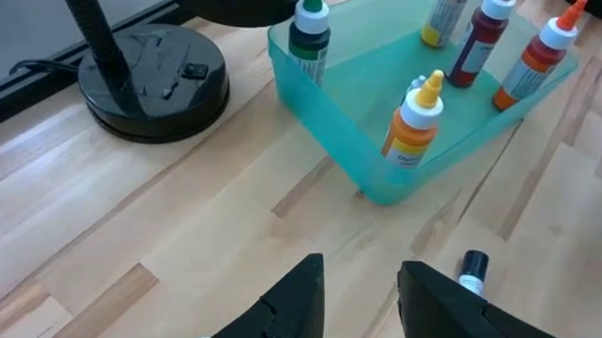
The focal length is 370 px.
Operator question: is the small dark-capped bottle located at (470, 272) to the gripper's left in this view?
no
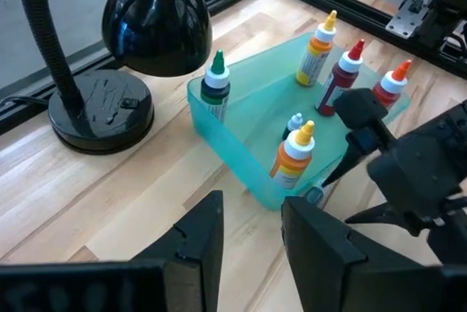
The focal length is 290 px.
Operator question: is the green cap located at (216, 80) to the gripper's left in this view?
yes
